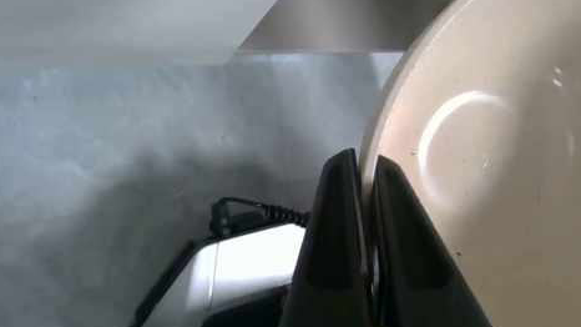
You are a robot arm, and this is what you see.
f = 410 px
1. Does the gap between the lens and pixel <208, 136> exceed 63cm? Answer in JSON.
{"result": true}
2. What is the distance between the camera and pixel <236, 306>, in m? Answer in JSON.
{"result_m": 0.572}
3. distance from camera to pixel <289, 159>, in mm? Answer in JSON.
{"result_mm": 875}
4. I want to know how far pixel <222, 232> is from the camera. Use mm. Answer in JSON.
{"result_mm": 590}
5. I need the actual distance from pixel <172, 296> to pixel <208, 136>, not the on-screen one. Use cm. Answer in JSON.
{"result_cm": 34.7}
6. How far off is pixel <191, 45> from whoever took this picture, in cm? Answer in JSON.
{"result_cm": 59.0}
